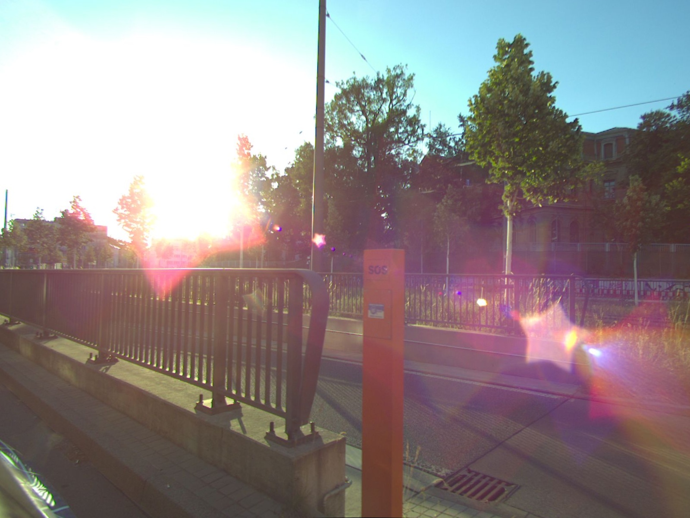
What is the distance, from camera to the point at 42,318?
6632mm

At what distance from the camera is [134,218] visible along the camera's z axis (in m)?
22.0

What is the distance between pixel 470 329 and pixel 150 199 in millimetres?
18948

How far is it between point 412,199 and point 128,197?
79.5 ft

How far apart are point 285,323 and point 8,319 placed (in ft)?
17.8

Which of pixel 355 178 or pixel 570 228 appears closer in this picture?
pixel 355 178

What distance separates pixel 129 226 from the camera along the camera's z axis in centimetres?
2246

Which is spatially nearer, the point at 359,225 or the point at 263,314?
the point at 263,314

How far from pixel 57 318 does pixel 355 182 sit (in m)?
38.3

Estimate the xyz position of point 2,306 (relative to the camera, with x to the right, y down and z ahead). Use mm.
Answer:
(-6732, 903, 8841)

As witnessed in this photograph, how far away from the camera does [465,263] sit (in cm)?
4184

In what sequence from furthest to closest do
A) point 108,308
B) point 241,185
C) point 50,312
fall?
point 241,185 > point 50,312 > point 108,308

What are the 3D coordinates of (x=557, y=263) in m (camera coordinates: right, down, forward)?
(18.04, 0.40, 35.67)

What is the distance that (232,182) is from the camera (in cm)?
1517

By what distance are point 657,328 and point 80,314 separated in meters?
13.7

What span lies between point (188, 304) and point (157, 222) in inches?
383

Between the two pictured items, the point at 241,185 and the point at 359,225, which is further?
the point at 359,225

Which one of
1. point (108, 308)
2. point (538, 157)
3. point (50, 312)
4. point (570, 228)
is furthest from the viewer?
point (570, 228)

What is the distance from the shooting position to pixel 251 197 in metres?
15.5

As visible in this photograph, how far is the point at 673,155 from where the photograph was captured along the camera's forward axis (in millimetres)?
37439

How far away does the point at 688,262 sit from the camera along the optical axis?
29417mm

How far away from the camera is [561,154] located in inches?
321

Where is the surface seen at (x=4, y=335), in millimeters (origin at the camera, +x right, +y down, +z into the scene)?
(-5866, 1278, 7728)
